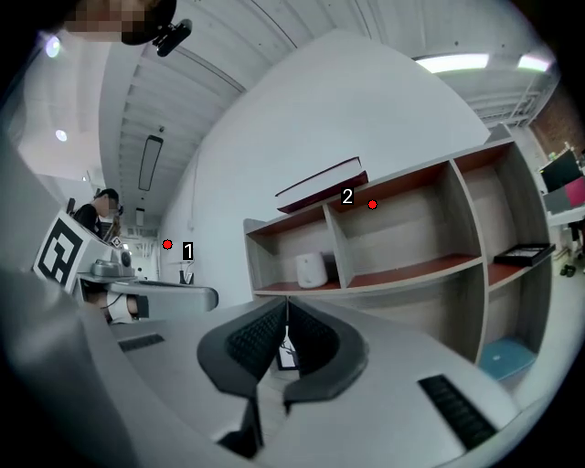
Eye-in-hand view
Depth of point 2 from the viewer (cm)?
37.1 centimetres

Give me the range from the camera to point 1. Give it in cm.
213.5 centimetres

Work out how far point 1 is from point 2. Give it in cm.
317.3 centimetres

